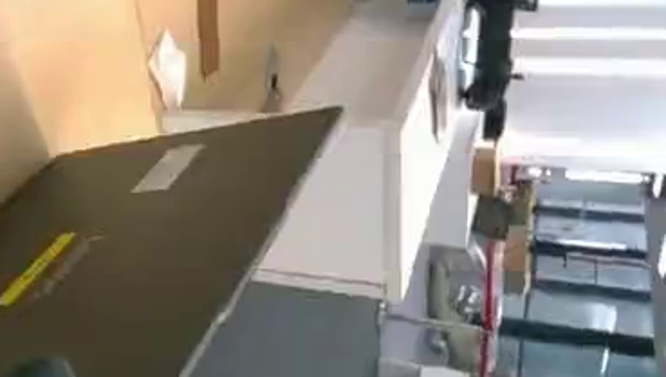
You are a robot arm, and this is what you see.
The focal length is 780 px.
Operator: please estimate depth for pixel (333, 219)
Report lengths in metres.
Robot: 0.862 metres
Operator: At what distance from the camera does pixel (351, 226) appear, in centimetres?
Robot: 86.0 centimetres
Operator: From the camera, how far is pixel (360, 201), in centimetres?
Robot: 85.2 centimetres
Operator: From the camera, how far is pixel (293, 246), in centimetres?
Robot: 88.0 centimetres
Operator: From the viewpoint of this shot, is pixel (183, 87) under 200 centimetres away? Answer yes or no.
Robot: yes
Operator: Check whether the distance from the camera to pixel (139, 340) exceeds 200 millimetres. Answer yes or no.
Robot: yes
